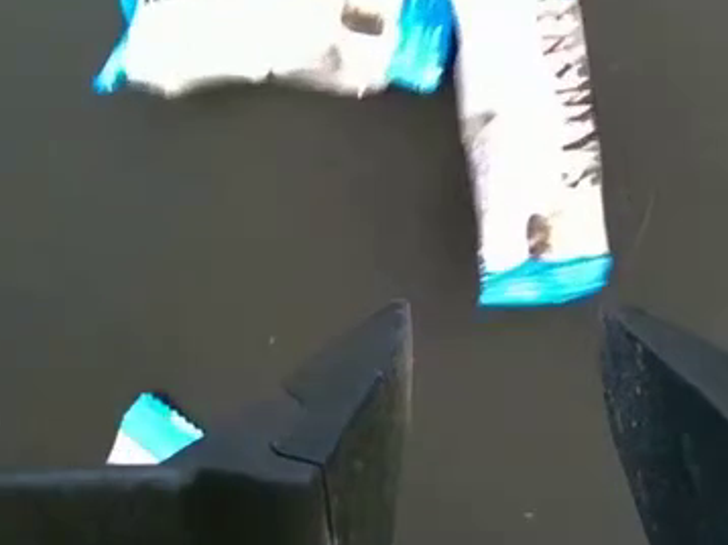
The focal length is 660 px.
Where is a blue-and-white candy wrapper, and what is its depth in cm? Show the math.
Position in the image: (531, 143)
Endpoints: (463, 117), (592, 99)
Span in the image = sqrt((592 - 463)^2 + (117 - 99)^2) = 130 px
Physical span ≈ 3.2 cm
Distance = focal length * physical span / span in the image = 660 * 3.2 / 130 = 16.2 cm
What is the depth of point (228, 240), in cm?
18.9
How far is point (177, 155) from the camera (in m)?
0.186
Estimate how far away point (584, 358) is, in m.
0.183
